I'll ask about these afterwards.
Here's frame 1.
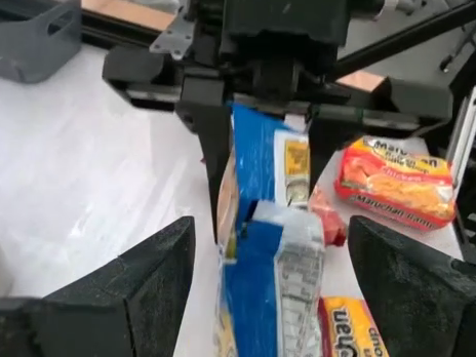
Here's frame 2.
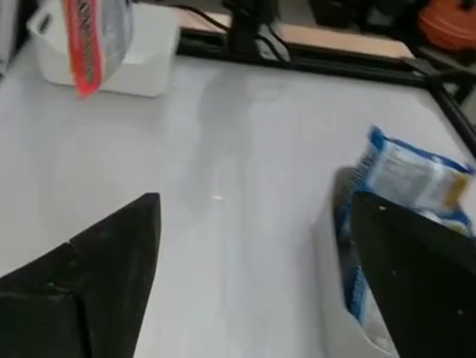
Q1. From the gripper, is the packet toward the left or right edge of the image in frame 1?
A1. Right.

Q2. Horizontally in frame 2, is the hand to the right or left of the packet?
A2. Right.

